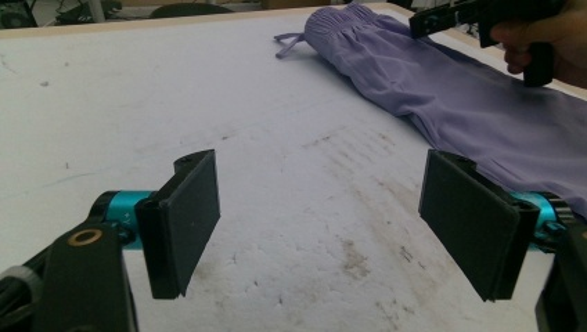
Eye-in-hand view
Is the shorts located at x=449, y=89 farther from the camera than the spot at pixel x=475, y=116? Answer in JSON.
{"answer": true}
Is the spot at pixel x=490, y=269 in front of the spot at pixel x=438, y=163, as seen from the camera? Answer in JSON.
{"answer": true}
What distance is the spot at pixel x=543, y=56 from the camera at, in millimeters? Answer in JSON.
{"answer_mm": 295}
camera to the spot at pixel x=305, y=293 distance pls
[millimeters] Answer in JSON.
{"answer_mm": 141}
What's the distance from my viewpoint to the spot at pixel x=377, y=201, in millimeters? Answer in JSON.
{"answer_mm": 190}
